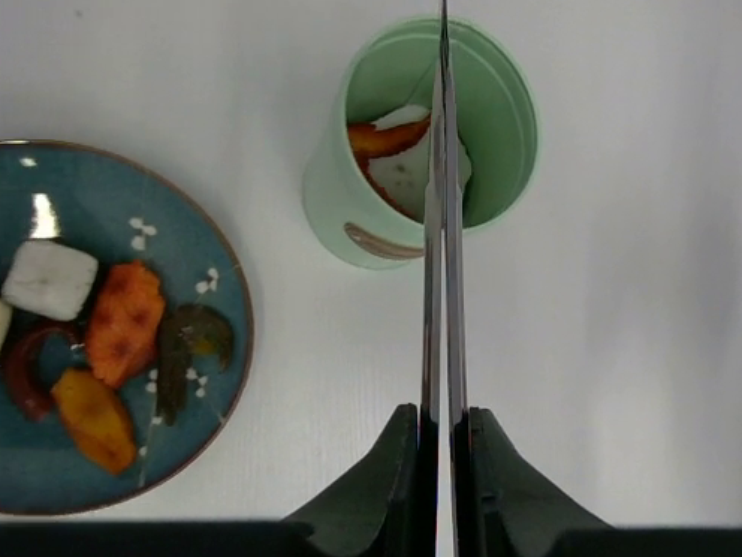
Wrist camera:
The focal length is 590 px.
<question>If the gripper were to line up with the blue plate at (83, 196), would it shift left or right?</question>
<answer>left</answer>
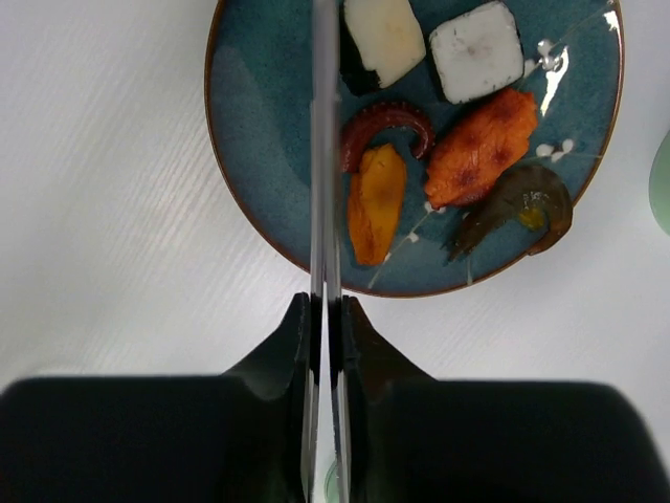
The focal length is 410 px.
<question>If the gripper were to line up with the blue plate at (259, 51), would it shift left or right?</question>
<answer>left</answer>
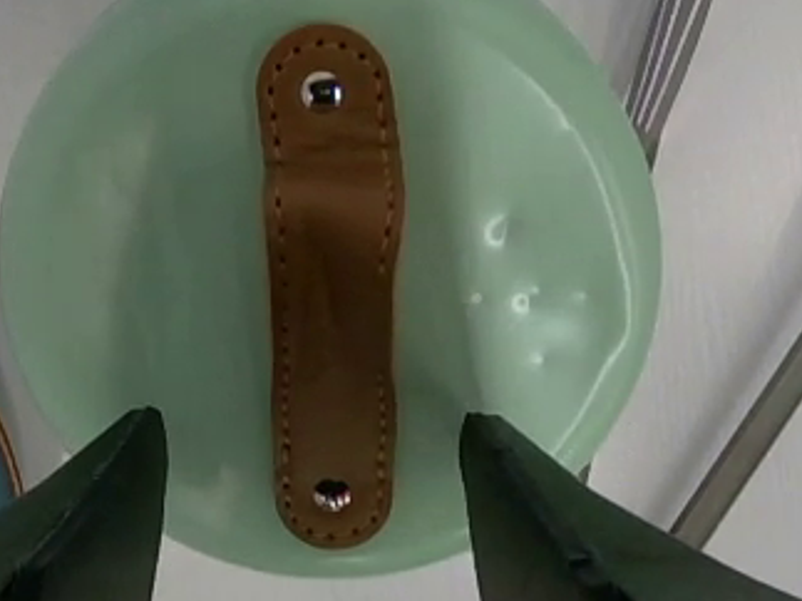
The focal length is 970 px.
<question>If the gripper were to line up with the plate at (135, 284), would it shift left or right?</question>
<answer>left</answer>
